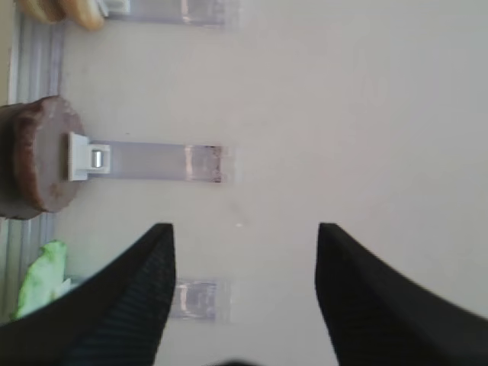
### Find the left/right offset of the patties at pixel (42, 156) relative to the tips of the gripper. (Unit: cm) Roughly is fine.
For the patties at pixel (42, 156): 14 cm to the left.

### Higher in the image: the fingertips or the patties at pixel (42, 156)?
The patties at pixel (42, 156) is higher in the image.

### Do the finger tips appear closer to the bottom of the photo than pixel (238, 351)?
No.

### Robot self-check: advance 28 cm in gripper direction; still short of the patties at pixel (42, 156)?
No.

